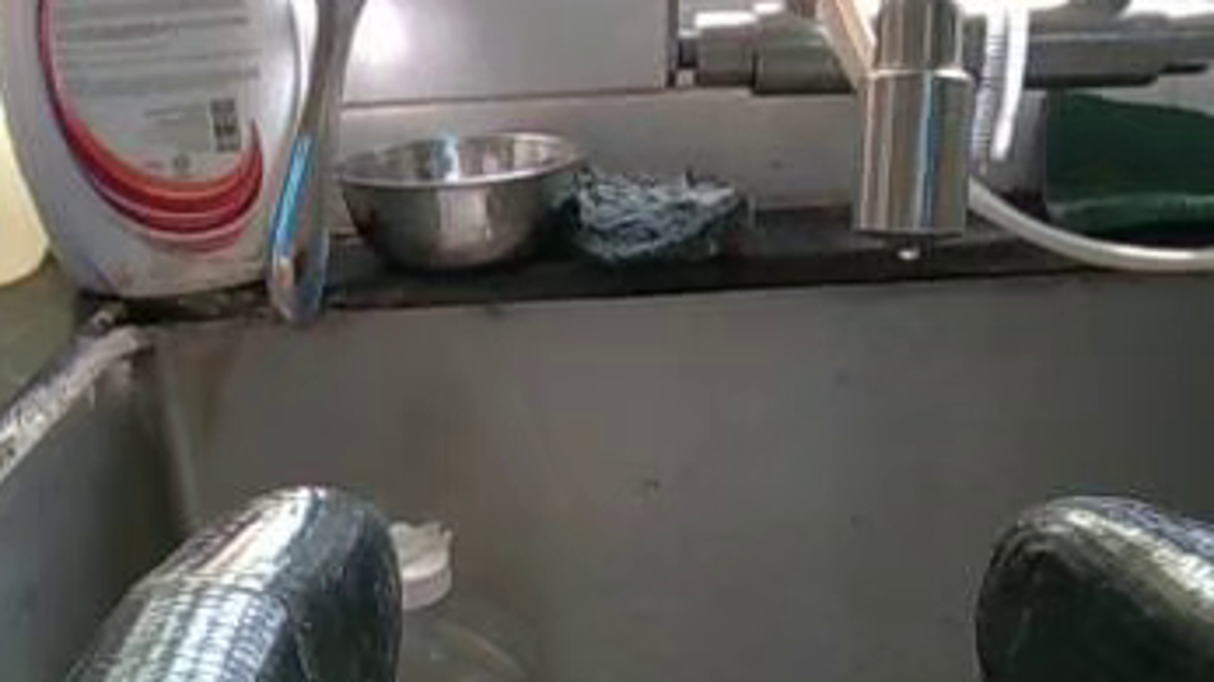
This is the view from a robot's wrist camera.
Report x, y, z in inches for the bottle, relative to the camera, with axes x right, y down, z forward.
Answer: (-5.8, -5.5, 17.3)
